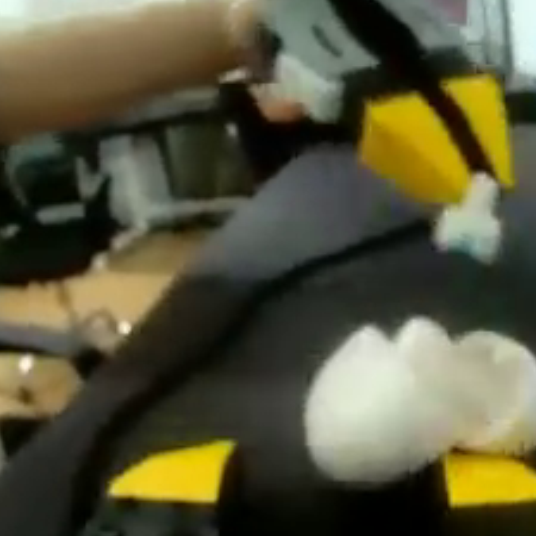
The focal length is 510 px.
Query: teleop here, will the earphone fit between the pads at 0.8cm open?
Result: No.
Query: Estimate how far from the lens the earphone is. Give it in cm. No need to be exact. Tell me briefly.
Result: About 15cm from the camera.
